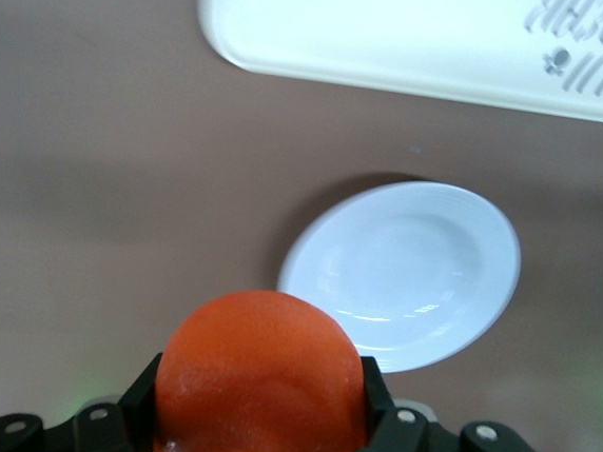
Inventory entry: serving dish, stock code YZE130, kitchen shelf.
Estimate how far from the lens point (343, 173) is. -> 35.5 cm
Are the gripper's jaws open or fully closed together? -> Open, with the jaws apart
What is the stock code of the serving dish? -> YZE130
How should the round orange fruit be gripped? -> Gently, without squashing it
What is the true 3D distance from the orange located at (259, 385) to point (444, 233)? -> 30.4 cm
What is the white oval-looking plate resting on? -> A brownish-grey surface
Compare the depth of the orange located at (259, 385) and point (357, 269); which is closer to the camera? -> The orange located at (259, 385)
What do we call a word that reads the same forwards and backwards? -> A word that reads the same both ways is called a palindrome.
